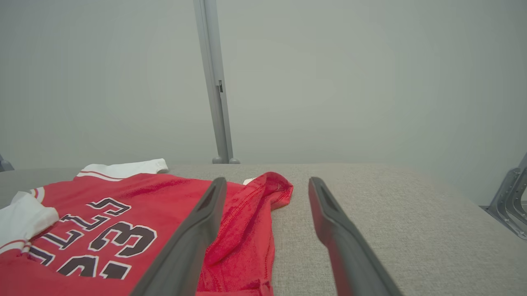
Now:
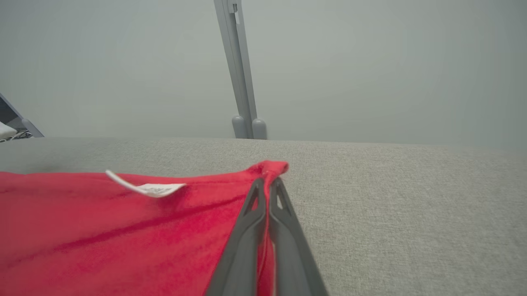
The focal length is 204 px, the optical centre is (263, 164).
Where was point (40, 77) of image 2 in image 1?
[40, 126]
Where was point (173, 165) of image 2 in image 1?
[181, 177]
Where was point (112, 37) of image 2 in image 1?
[121, 98]
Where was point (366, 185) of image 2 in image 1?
[304, 181]
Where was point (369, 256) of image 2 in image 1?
[303, 206]
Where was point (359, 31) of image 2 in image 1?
[301, 101]
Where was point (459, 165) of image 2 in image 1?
[358, 171]
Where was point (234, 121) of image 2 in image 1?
[214, 160]
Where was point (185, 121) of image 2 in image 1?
[172, 165]
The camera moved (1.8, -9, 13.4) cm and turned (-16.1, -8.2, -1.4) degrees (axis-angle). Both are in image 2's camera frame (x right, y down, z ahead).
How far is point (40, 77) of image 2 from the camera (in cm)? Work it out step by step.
In image 1: (40, 126)
Lens distortion: too large to triangulate
Depth ≈ 66.0 cm
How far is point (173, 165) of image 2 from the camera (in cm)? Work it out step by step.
In image 1: (181, 177)
Lens distortion: small
Corrected for the turn = (181, 177) rotated by (16.1, 8.2, 1.4) degrees = (212, 118)
Disparity in y = 118 − 165 = -47 px
Pixels from centre = 118 − 164 = -46 px
Depth = (focal length × move down − pixels from centre × move ahead) / disparity = (204 × (-9) − (-46) × 13.4) / (-47) = (-1836 − (-616.4)) / (-47) = -1219.6 / (-47) = 25.9 cm
